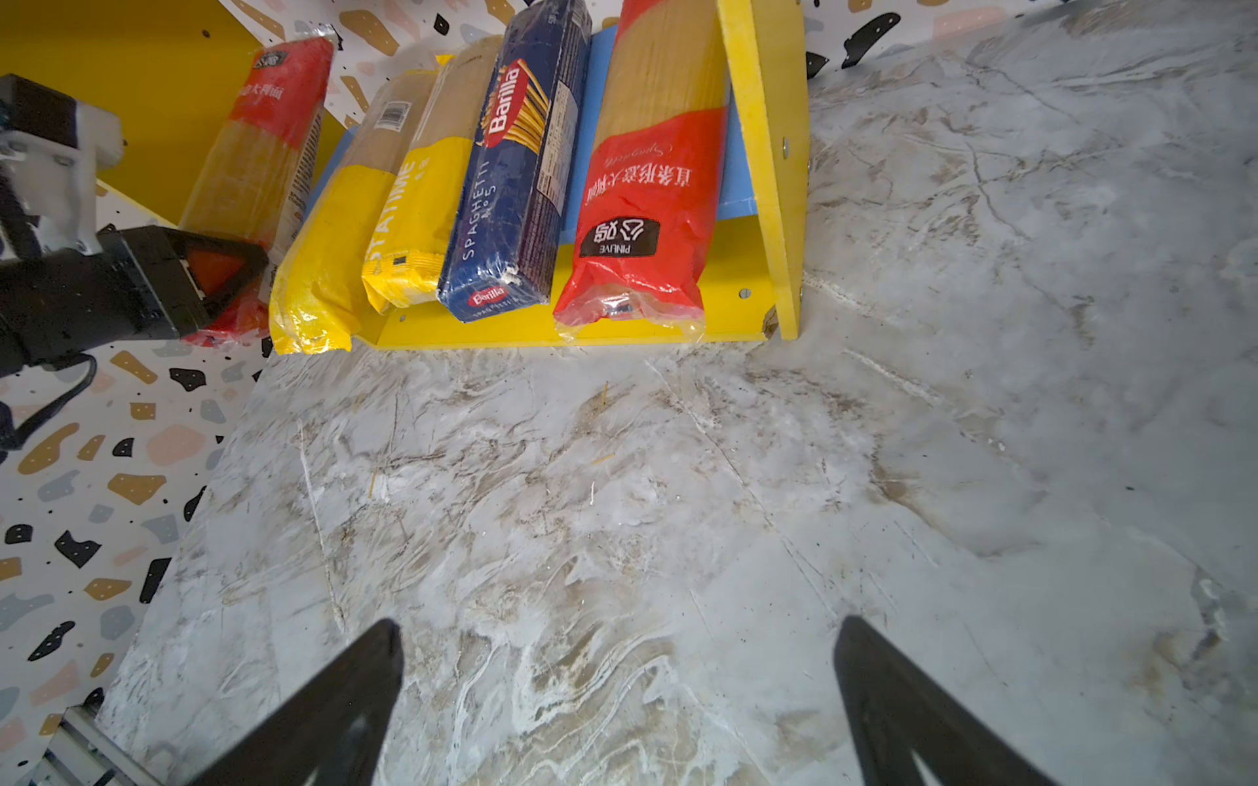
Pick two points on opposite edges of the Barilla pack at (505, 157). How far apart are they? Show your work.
Physical size ≈ 6.4 cm
Endpoints: (472, 152), (568, 168)
Apparent size = √((568 - 472)² + (168 - 152)²) = 97 px
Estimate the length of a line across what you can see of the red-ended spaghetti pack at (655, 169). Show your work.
Physical size ≈ 7.1 cm
Endpoints: (591, 161), (719, 177)
Apparent size = √((719 - 591)² + (177 - 161)²) = 129 px
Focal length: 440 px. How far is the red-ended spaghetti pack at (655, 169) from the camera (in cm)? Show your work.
Depth = focal length · physical size / apparent size = 440 · 7.1 / 129 = 24.2 cm
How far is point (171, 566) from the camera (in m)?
0.58
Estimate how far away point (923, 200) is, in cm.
34.6
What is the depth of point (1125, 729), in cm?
20.4
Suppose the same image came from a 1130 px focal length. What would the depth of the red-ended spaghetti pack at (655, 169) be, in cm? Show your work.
Depth = focal length · physical size / apparent size = 1130 · 7.1 / 129 = 62.2 cm
